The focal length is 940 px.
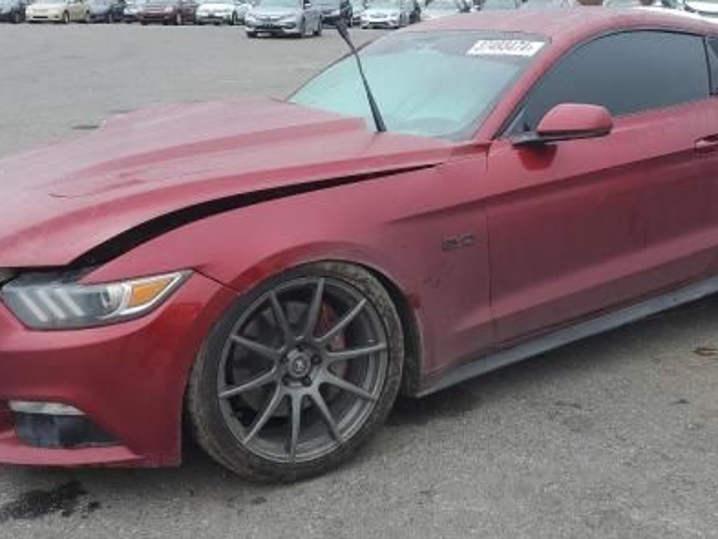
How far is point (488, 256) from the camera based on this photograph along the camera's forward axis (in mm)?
3354

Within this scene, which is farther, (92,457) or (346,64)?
(346,64)

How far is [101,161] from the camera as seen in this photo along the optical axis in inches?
134

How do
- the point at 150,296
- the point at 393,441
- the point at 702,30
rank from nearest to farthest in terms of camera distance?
the point at 150,296, the point at 393,441, the point at 702,30

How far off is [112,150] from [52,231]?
0.75 metres

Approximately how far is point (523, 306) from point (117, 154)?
1.60 metres

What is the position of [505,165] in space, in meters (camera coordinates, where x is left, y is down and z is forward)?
(-0.53, -0.38, 3.39)

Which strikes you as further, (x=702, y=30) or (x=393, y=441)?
(x=702, y=30)

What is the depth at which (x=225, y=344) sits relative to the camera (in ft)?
9.42

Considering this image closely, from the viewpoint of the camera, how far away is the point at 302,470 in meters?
3.08

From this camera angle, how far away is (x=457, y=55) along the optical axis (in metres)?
3.96

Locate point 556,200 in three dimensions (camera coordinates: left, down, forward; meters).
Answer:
(-0.74, -0.26, 3.49)

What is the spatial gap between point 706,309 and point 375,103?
83.0 inches

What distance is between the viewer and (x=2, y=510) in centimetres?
296

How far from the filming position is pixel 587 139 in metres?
3.61

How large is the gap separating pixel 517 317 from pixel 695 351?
117cm

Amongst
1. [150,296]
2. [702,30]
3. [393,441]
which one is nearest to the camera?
[150,296]

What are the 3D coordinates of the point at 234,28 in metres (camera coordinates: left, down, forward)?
(5.04, -9.81, 38.25)

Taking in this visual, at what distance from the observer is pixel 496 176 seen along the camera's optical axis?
3.35 meters

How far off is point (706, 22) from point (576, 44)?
101 centimetres

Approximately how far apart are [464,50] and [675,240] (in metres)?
1.20

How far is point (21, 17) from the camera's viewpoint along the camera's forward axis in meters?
42.4

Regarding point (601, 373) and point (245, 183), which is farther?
point (601, 373)
